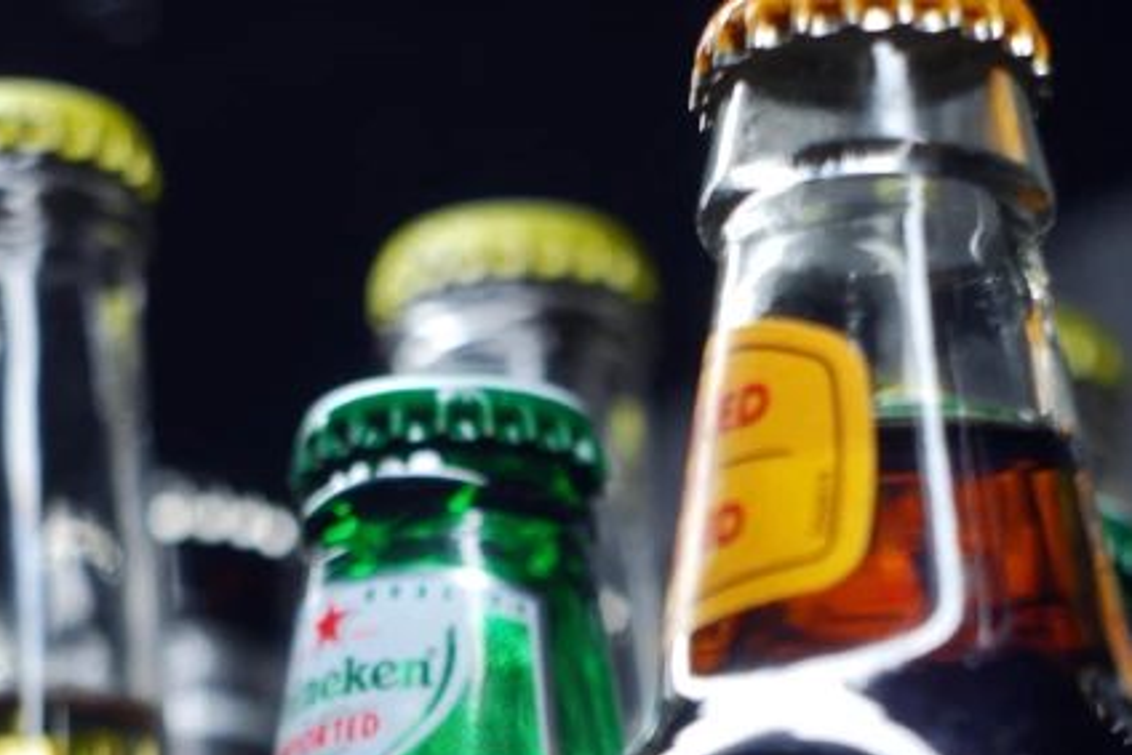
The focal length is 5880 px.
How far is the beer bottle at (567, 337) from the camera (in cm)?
59.0
